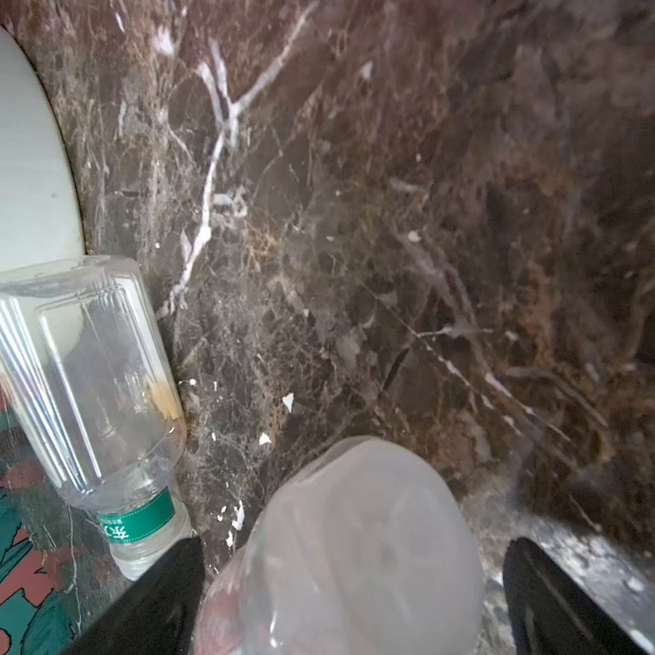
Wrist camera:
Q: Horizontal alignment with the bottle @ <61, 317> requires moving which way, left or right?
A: left
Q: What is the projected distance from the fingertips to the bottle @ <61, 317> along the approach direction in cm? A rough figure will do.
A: 7
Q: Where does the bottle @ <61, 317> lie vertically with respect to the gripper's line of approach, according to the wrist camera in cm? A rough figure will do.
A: 3 up
